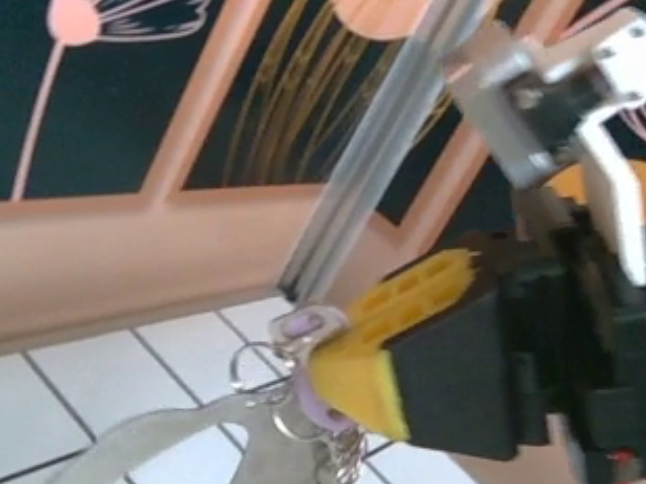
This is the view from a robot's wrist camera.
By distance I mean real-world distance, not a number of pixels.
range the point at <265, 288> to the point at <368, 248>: 116 mm.
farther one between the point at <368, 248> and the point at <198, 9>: The point at <368, 248>.
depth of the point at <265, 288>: 879 mm.
